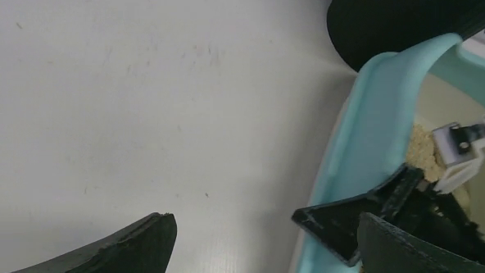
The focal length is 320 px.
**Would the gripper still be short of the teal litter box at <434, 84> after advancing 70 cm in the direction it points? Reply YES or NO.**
NO

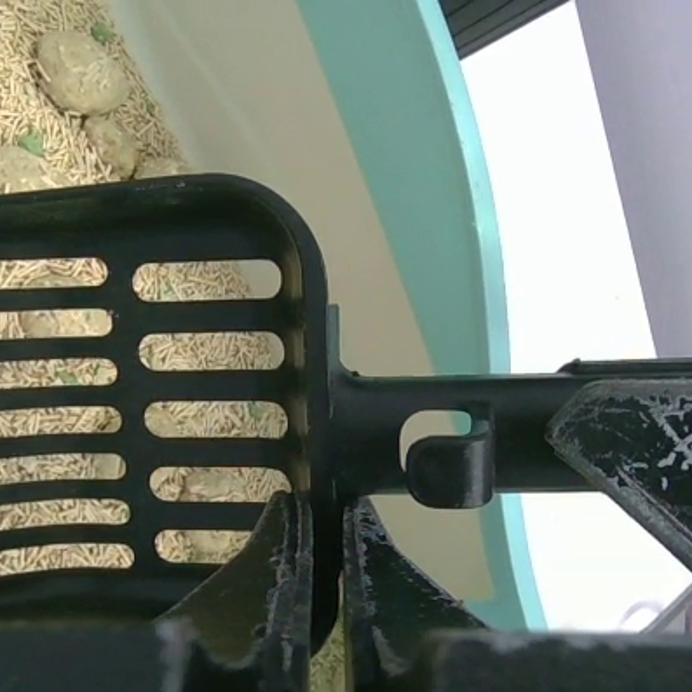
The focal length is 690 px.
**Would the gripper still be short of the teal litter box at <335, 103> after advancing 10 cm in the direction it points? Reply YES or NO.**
YES

